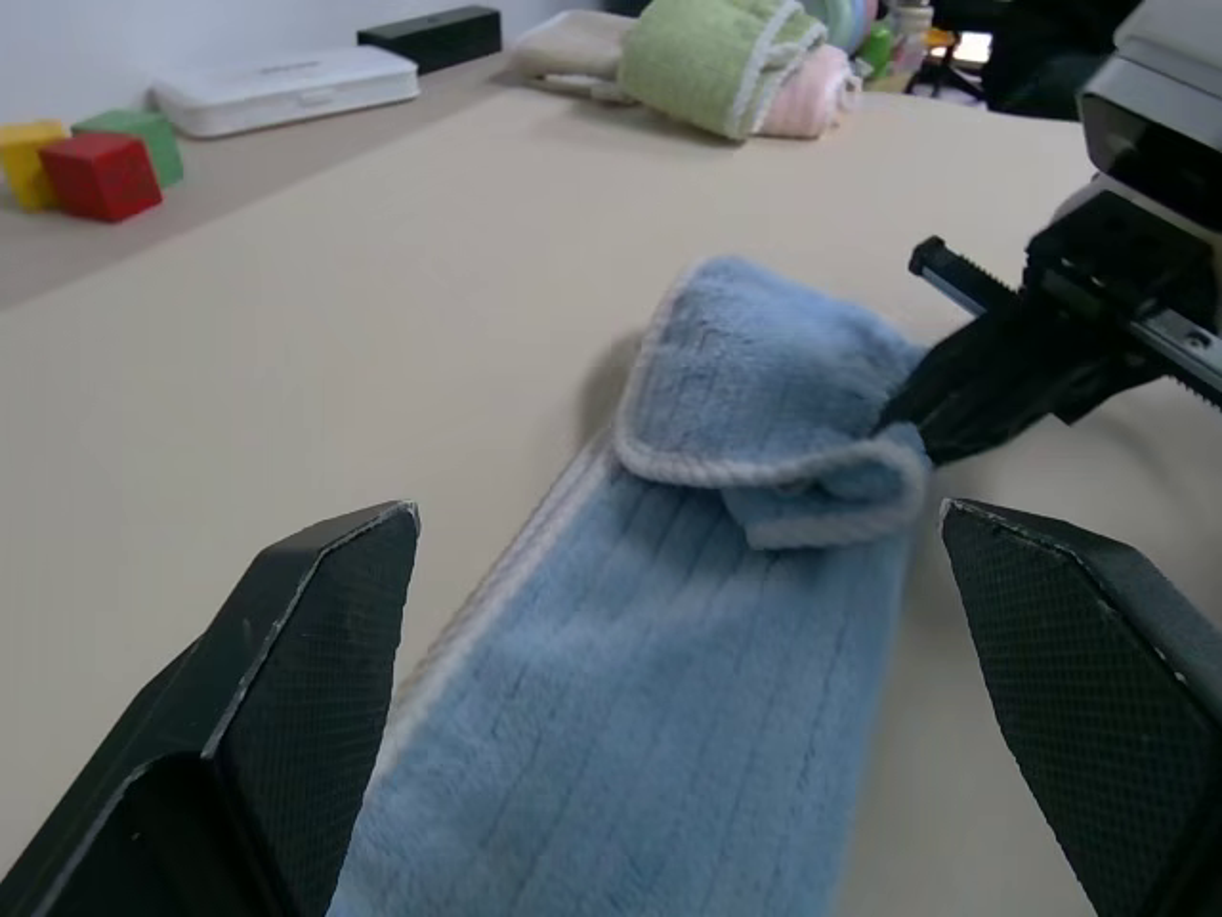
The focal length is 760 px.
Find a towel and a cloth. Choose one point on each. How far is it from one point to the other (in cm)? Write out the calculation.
Towel: at (816, 96), depth ≈ 59.4 cm
Cloth: at (631, 734), depth ≈ 18.4 cm
Gap across the image ≈ 39.1 cm
Depth gap = 59.4 − 18.4 = 41.0 cm
Distance = √(gap across the image² + depth gap²) = √(39.1² + 41.0²) = 56.7 cm
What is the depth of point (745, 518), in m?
0.232
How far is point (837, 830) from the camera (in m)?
0.174
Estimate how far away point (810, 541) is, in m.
0.224
